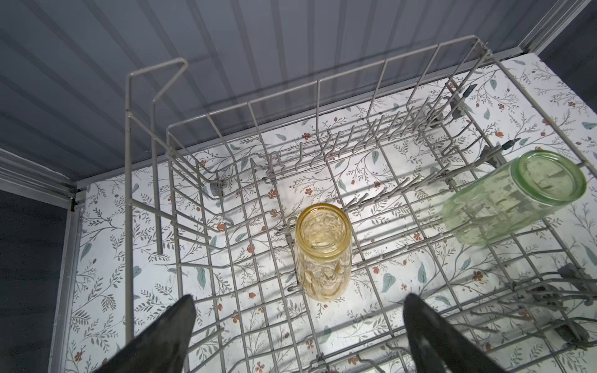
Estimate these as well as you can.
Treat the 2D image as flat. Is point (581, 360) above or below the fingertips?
Below

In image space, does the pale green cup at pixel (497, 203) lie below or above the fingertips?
Above

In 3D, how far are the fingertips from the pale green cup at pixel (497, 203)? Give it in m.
About 0.288 m

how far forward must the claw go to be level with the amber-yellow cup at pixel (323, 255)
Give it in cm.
About 9.5 cm

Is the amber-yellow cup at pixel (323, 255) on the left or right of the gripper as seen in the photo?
Right

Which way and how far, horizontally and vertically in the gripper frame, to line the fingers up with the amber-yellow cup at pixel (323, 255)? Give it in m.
Right: 0.025 m, then down: 0.064 m

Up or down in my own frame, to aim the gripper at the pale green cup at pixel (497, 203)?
Down

